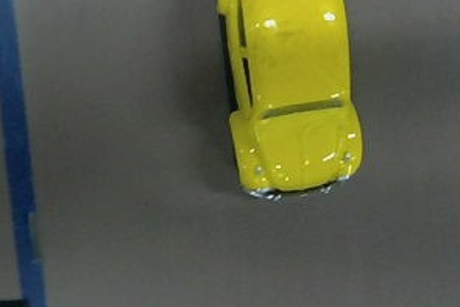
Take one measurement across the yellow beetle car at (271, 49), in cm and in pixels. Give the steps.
True span ~ 4.4 cm
Endpoints: (225, 56), (348, 39)
Apparent span = sqrt((348 - 225)**2 + (56 - 39)**2) = 124 px
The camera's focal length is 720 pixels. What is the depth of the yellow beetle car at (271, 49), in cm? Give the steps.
Distance from the camera = focal length * true span / apparent span = 720 * 4.4 / 124 = 25.5 cm
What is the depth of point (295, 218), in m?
0.297
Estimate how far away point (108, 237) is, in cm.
29.4
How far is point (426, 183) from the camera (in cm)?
29.6
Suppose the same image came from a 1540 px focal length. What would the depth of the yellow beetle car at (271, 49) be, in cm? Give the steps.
Distance from the camera = focal length * true span / apparent span = 1540 * 4.4 / 124 = 54.6 cm
